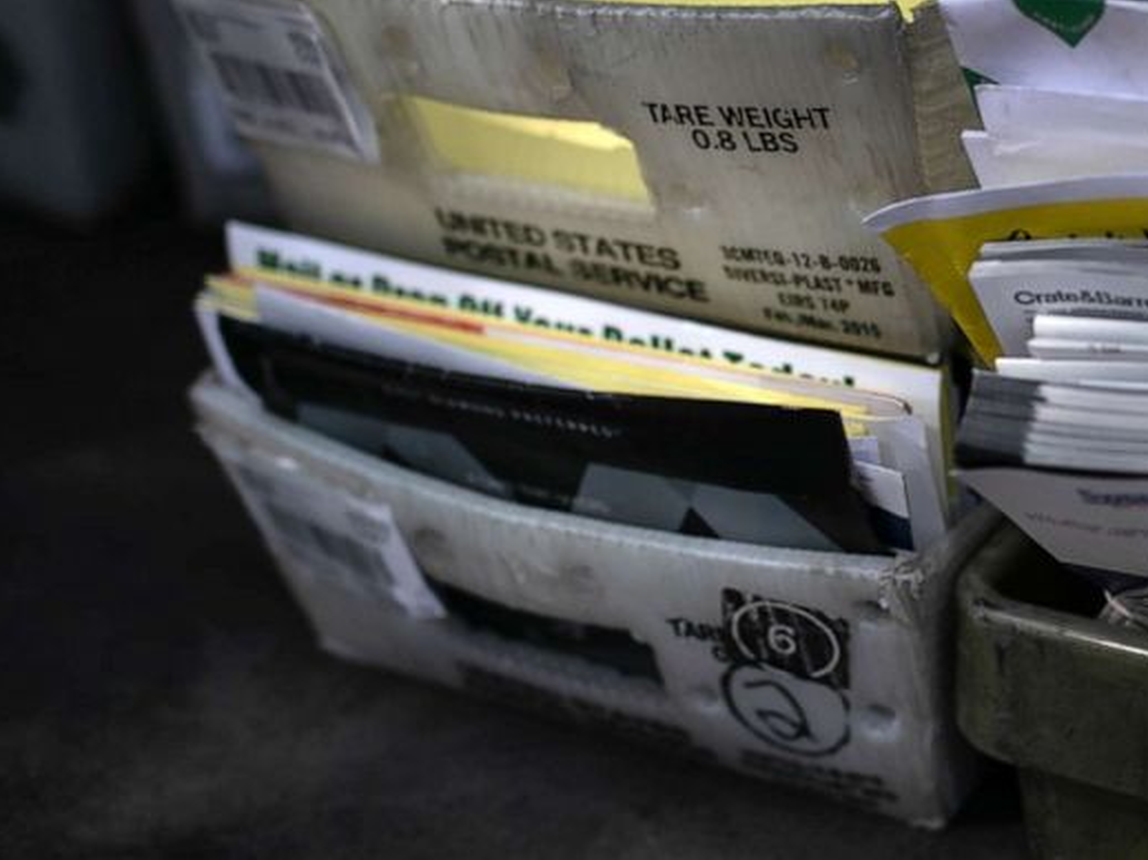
A string stretched from the mail sorting bin @ (619, 619) to the barcode label @ (269, 63) would measure 24cm.
Weighing the spot at pixel (169, 462) against the plastic mail tub @ (639, 80) for camera distance, the nearer is the plastic mail tub @ (639, 80).
The camera is separated from the mail sorting bin @ (619, 619) by 88cm.
From the lens, the barcode label @ (269, 63) is about 91cm away.
The distance between the lens and the spot at pixel (154, 515) is 116cm.
